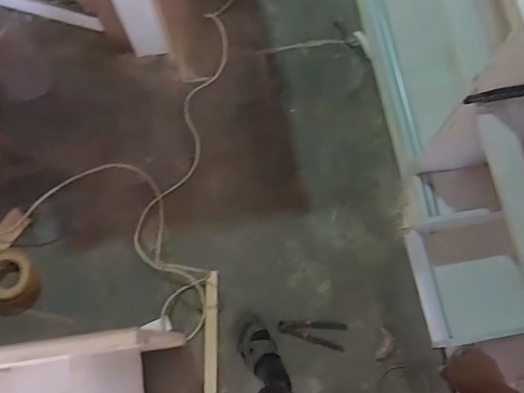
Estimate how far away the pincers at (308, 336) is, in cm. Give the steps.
Edge pixels: (280, 320), (344, 331)
Physical size: about 21.2 cm
Size in pixels = sqrt((344 - 280)^2 + (331 - 320)^2) = 65 px
Focal length: about 430 px
Depth = focal length * physical size / size in pixels = 430 * 21.2 / 65 = 140.2 cm
